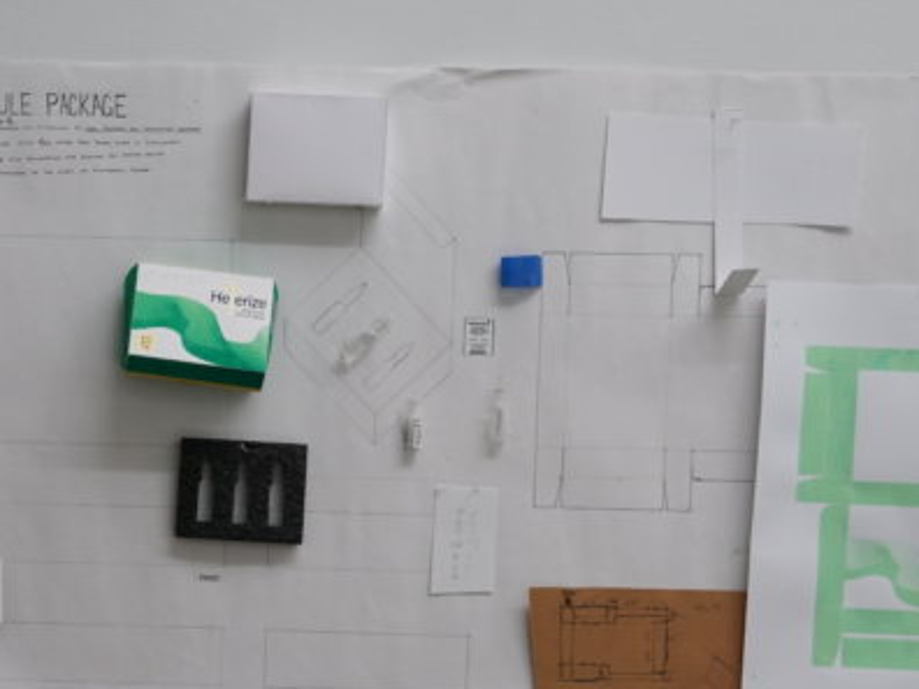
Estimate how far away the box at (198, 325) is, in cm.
185.2
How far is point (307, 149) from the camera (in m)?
1.845
